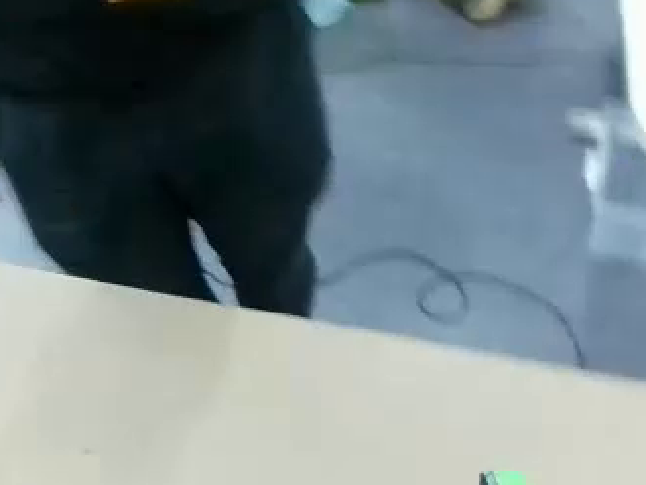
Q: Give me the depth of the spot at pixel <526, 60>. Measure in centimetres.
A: approx. 192.9 cm
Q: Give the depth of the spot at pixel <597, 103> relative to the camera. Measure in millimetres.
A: approx. 1762 mm
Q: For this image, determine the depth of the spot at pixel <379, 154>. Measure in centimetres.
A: approx. 173.0 cm
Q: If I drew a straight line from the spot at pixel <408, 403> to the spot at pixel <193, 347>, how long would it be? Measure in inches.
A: approx. 4.6 in
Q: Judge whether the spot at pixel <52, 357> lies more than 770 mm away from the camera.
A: no
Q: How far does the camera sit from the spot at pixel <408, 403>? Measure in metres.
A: approx. 0.333 m
